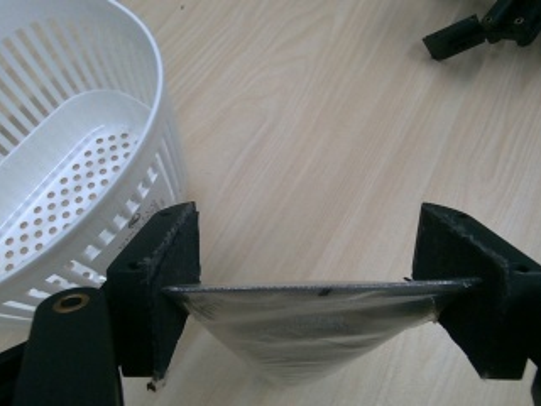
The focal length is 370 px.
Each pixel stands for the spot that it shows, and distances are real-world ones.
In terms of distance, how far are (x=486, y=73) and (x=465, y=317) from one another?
0.291 meters

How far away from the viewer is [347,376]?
20.2cm

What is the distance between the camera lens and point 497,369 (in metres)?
0.071

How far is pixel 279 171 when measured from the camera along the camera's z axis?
10.00 inches

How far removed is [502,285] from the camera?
2.64 inches

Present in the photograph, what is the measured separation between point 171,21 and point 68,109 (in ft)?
0.423

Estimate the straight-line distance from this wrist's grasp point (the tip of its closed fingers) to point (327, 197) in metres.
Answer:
0.137

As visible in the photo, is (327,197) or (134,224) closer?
(134,224)

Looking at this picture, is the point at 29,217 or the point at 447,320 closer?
the point at 447,320

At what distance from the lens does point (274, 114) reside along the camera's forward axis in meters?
0.274

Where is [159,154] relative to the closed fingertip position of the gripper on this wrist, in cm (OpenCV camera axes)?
(-6.1, -2.9, 5.2)

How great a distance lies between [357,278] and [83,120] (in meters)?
0.206

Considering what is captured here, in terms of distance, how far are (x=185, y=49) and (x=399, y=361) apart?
0.273 m

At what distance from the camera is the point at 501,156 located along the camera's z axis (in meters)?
0.266

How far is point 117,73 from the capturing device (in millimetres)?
217

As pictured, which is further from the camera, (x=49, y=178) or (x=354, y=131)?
(x=354, y=131)

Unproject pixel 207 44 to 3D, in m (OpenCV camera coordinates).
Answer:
(-0.052, -0.130, 0.301)

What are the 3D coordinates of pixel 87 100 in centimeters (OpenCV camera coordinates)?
(-11.9, -6.6, 23.8)

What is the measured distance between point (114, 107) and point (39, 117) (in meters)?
0.044

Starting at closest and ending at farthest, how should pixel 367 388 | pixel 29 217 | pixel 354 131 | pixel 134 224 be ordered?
pixel 134 224
pixel 367 388
pixel 29 217
pixel 354 131

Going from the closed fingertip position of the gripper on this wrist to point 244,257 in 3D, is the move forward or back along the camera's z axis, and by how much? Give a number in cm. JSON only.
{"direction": "forward", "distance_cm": 11.5}

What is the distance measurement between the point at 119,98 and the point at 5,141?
0.225ft

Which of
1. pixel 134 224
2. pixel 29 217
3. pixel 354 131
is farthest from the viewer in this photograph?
pixel 354 131

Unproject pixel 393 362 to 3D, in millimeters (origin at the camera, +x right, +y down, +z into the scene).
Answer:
(69, 91, 206)

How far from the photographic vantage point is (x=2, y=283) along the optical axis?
119 millimetres

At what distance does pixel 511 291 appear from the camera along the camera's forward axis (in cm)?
6.6

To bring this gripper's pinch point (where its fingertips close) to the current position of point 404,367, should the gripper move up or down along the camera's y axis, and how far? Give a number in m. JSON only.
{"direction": "down", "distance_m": 0.086}
